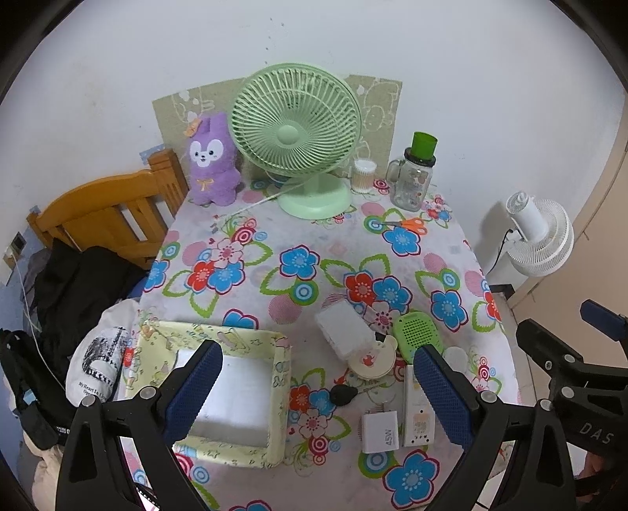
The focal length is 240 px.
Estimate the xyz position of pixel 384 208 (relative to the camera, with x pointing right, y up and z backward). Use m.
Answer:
(0.159, 0.154, -0.537)

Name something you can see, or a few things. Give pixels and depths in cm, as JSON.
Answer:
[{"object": "floral tablecloth", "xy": [298, 275], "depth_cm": 42.4}]

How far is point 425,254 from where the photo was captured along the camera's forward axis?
456 mm

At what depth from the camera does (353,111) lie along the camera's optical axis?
0.29 meters

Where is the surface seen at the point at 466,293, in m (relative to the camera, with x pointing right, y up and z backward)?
(0.290, -0.037, -0.402)

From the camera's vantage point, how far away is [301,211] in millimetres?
509

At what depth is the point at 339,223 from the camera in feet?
1.65

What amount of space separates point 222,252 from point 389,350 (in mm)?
356

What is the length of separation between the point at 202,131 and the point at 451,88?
1.972 ft

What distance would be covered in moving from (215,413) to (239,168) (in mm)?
566

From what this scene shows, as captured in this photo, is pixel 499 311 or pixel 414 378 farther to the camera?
pixel 499 311

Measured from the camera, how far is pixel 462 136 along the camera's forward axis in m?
0.49

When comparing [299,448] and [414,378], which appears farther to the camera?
[414,378]

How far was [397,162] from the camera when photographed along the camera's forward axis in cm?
48.2

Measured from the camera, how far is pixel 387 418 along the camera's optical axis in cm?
26.4

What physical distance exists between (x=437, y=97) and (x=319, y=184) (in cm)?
38.3

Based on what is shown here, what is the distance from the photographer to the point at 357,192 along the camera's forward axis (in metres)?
0.57

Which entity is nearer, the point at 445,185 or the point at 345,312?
the point at 345,312
